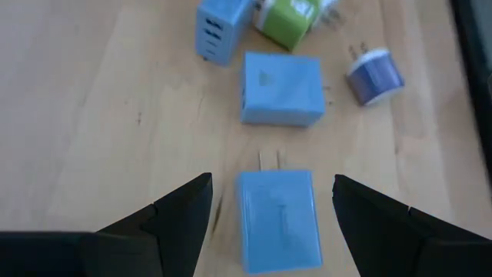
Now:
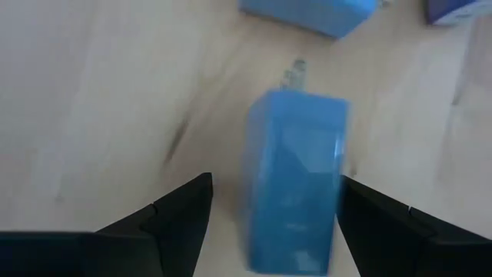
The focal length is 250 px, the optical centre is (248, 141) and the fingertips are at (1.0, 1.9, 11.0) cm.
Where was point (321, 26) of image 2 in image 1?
[295, 123]
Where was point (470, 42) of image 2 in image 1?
[392, 112]
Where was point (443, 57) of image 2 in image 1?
[379, 124]
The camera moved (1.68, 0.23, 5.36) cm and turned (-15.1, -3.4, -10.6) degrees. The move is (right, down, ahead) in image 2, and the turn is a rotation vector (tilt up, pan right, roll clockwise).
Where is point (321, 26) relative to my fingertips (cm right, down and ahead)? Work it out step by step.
In image 1: (295, 123)
Lens distortion: small
Without the rotation = (295, 123) rotated by (15.1, 3.4, 10.6) degrees = (322, 65)
Parallax in y = 65 - 26 = 39 px
Pixels from centre = 65 - 141 = -76 px
Depth = (focal length * move down - pixels from centre * move ahead) / parallax = (250 * 0.23 - (-76) * 5.36) / 39 = (57.5 - (-407.36)) / 39 = 464.86 / 39 = 11.9 cm
Right of the camera = (x - centre x) * depth / focal length = (321 - 248) * 11.9 / 250 = 3.5 cm
Down from the camera = (y - centre y) * depth / focal length = (26 - 141) * 11.9 / 250 = -5.5 cm
Offset = (right, down, depth) - fingertips = (3.5, -5.5, 11.9) - (1.0, 1.9, 11.0) = (2.5, -7.4, 0.9) cm
Between the fingers? no
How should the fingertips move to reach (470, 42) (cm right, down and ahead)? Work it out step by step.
In image 1: (392, 112)
Lens distortion: small
Without the rotation = (392, 112) rotated by (15.1, 3.4, 10.6) degrees = (431, 71)
Parallax in x = 431 - 470 = -39 px
Pixels from centre = 431 - 248 = 183 px
Depth = (focal length * move right - pixels from centre * move ahead) / parallax = (250 * 1.68 - 183 * 5.36) / (-39) = (420 - 980.88) / (-39) = -560.88 / (-39) = 14.4 cm
Right of the camera ~ 13.0 cm
Down from the camera ~ -5.7 cm
Offset = (right, down, depth) - fingertips = (13.0, -5.7, 14.4) - (1.0, 1.9, 11.0) = (12.0, -7.6, 3.4) cm
Between the fingers? no
